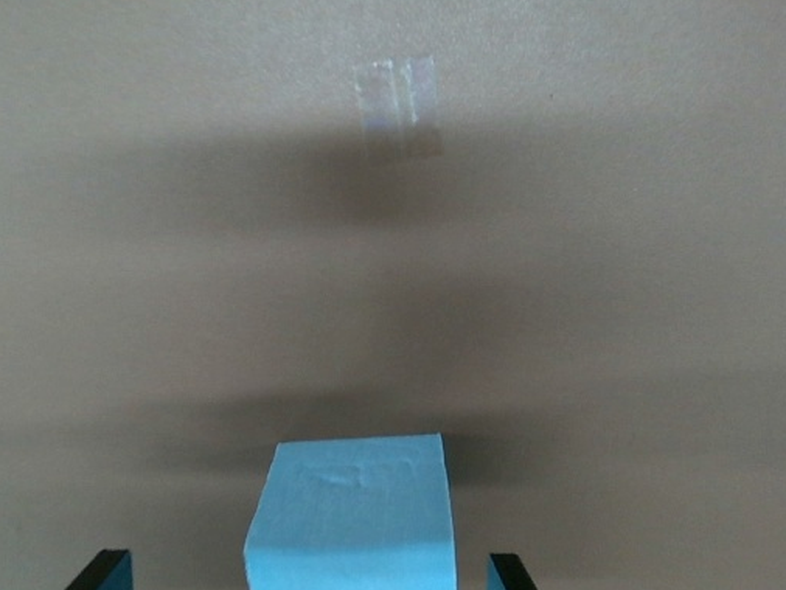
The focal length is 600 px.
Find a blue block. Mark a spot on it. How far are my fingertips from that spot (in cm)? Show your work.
Where the fingertips would meet: pixel (311, 564), depth ≈ 16.4 cm
Blue block: pixel (350, 547), depth ≈ 17.7 cm
Forward = object depth - fingertip depth = 17.7 - 16.4 = 1.3 cm
Right of the fingertips ≈ 1.1 cm
Down from the fingertips ≈ -0.1 cm
Straight-line distance = √(forward² + right² + down²) = √(1.3² + 1.1² + (-0.1)²) = 1.7 cm
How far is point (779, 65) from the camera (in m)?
0.176
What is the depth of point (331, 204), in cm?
19.9
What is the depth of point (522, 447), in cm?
22.9
